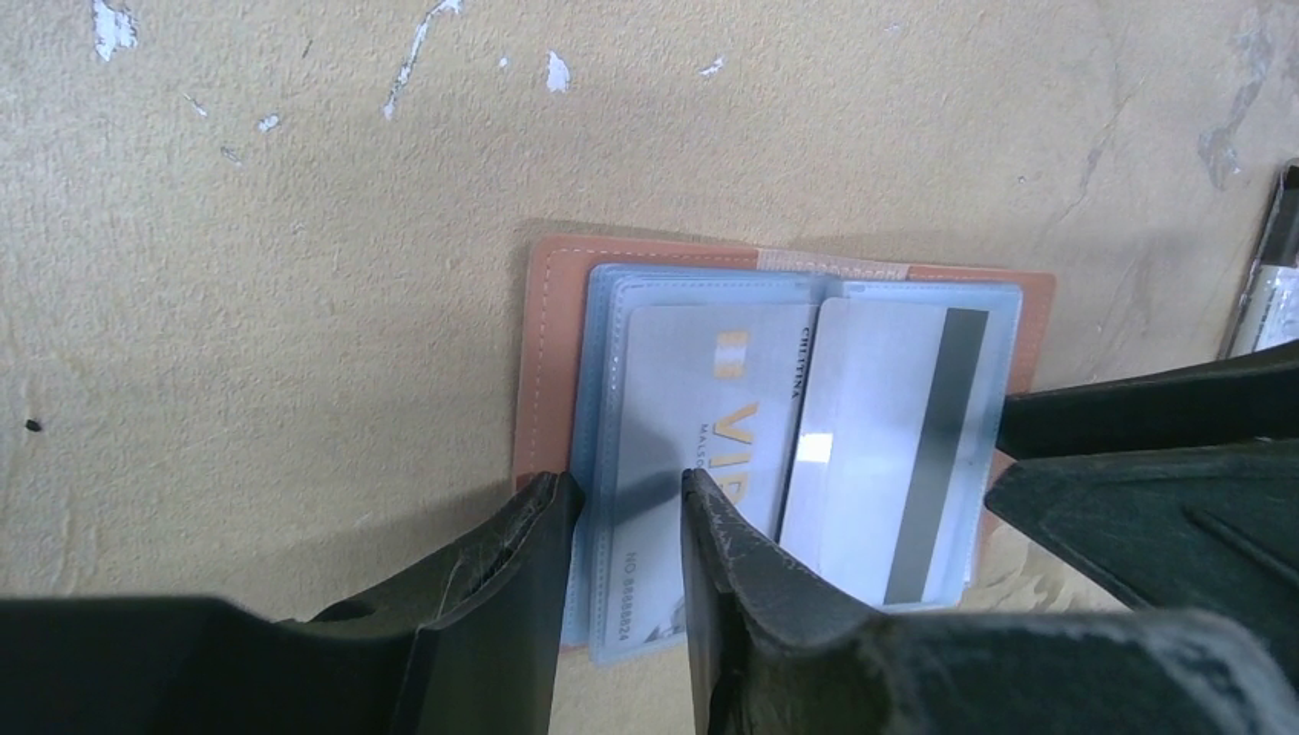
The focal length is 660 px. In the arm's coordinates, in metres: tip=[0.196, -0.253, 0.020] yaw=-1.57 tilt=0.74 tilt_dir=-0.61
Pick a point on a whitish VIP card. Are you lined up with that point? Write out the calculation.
Whitish VIP card: pixel (714, 356)
Spot straight below the gripper: (622, 482)
Gap right in the image ≈ 0.022 m
Gap up in the image ≈ 0.027 m
Image right, in the arm's axes = (cos(yaw), sin(yaw)) = (cos(-1.57), sin(-1.57)) = (0.001, -1.000)
Image up, in the arm's axes = (-sin(yaw), cos(yaw)) = (1.000, 0.001)
Move = gap right × image right + gap up × image up = 0.022 × (0.001, -1.000) + 0.027 × (1.000, 0.001) = (0.027, -0.022) m
Target = tip + move = (0.196, -0.253) + (0.027, -0.022) = (0.223, -0.275) m
Length of the move = √(0.027² + (-0.022)²) = 0.035 m
Lined up (within 0.02 m)? 0.035 ≥ 0.02, so no
